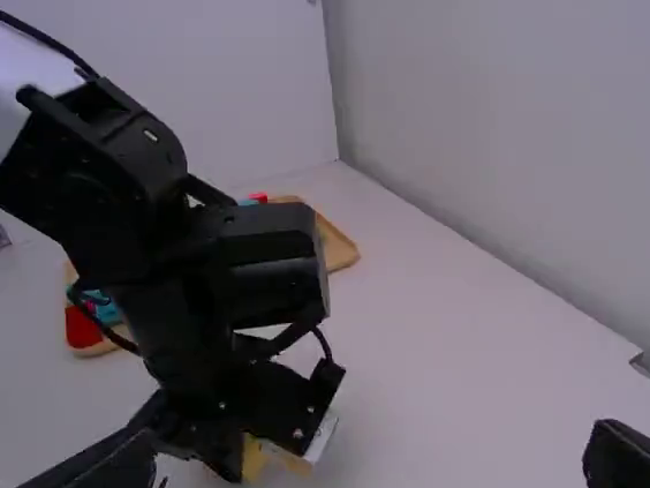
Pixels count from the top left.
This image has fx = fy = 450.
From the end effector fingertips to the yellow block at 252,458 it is 0.306 metres.
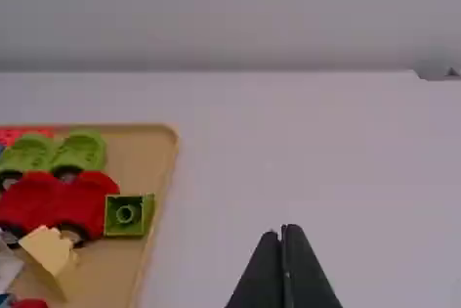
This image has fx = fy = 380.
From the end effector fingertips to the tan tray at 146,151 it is 0.343 metres.
